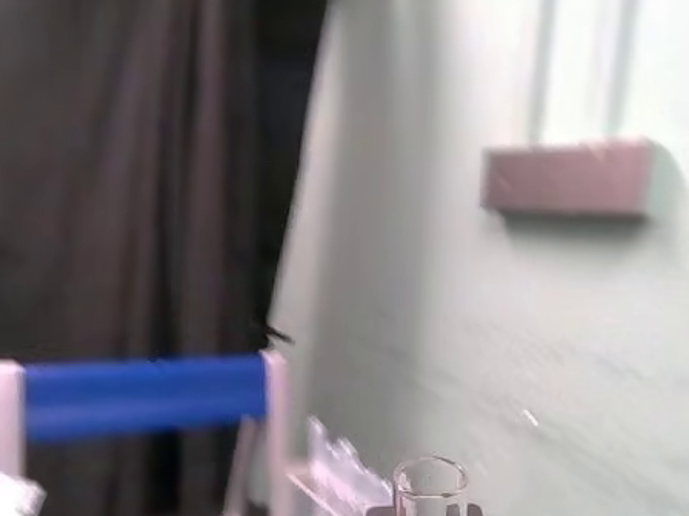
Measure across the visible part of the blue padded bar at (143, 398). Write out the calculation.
Actual size ≈ 34.1 cm
Endpoints: (24, 404), (265, 393)
Size in the image = √((265 - 24)² + (404 - 393)²) = 241 px
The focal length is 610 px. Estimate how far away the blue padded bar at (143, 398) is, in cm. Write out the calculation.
Distance from the camera = focal length × actual size / size in the image = 610 × 34.1 / 241 = 86.3 cm
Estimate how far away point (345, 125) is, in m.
1.669
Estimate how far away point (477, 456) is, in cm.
107.8
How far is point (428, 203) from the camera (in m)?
1.277
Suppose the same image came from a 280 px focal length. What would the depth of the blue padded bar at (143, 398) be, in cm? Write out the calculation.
Distance from the camera = focal length × actual size / size in the image = 280 × 34.1 / 241 = 39.6 cm
